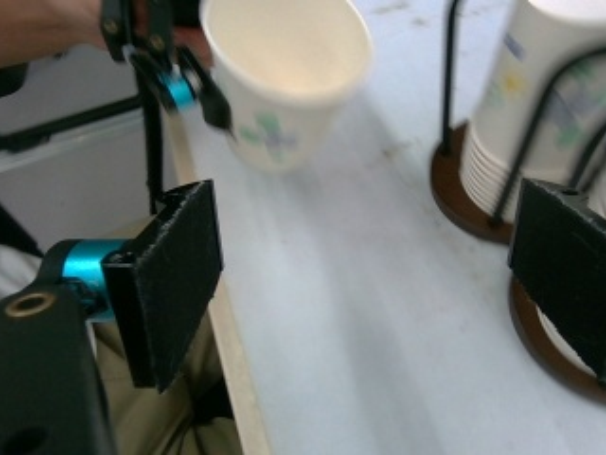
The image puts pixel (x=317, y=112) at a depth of 193 mm.
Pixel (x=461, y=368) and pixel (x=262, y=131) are 161 mm apart.
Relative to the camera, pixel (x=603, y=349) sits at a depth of 74 mm.
